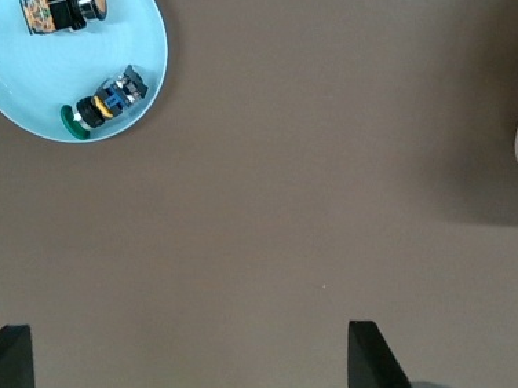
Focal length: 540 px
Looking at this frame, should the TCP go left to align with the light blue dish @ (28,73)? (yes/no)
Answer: yes
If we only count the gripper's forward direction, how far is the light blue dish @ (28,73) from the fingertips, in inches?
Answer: about 14.2 inches
